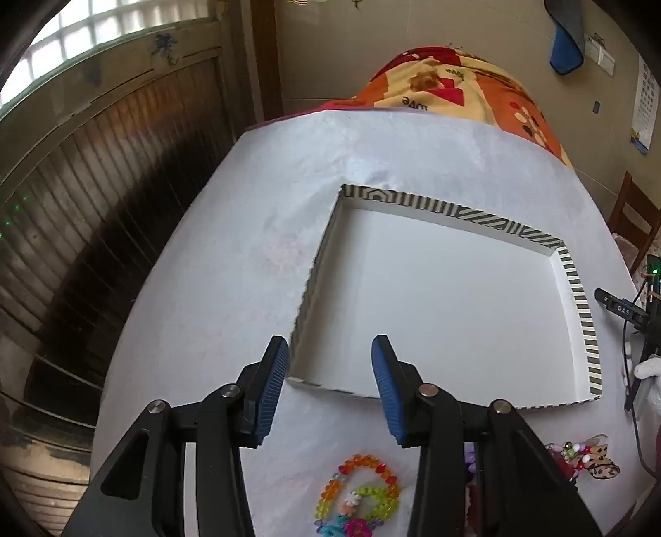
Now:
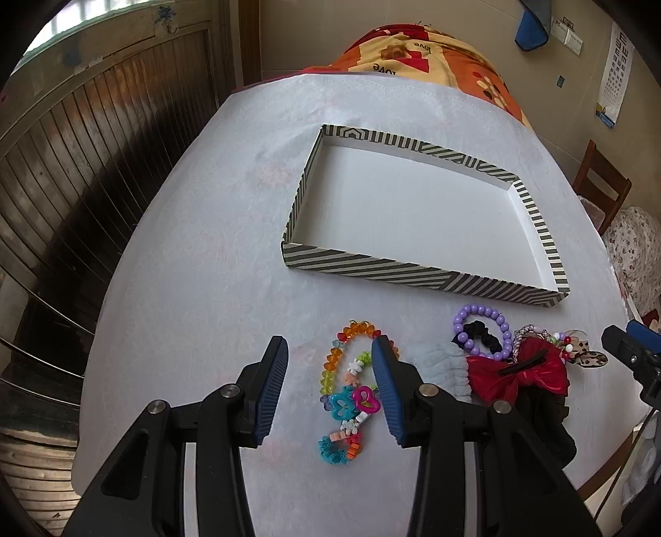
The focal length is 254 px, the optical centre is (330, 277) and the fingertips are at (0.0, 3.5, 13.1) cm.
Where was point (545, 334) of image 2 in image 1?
[564, 451]
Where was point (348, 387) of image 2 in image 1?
[343, 517]
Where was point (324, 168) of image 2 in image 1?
[342, 242]
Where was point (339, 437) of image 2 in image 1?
out of view
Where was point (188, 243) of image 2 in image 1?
[186, 337]
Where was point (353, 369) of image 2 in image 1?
[350, 502]
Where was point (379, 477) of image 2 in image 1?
out of view
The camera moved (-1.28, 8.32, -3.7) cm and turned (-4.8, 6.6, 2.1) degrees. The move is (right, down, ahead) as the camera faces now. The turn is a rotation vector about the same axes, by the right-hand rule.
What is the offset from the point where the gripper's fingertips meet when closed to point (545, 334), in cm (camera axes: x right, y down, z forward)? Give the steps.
Same point in image 1: (564, 451)
Lens distortion: too large to triangulate
Depth ≈ 17.9 cm
Right of the camera ≈ 21.2 cm
Down from the camera ≈ 5.7 cm
From the fingertips = (right, down, depth) - fingertips = (21.2, 5.7, 17.9) - (0.0, 3.5, 13.1) = (21.2, 2.2, 4.8) cm
Would closing now pinch that exact spot? no
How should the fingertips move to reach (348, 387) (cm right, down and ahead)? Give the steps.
Same point in image 1: (343, 517)
Lens distortion: too large to triangulate
Depth ≈ 17.4 cm
Right of the camera ≈ 1.4 cm
Down from the camera ≈ 8.1 cm
From the fingertips = (right, down, depth) - fingertips = (1.4, 8.1, 17.4) - (0.0, 3.5, 13.1) = (1.4, 4.6, 4.3) cm
Would closing now pinch that exact spot? no
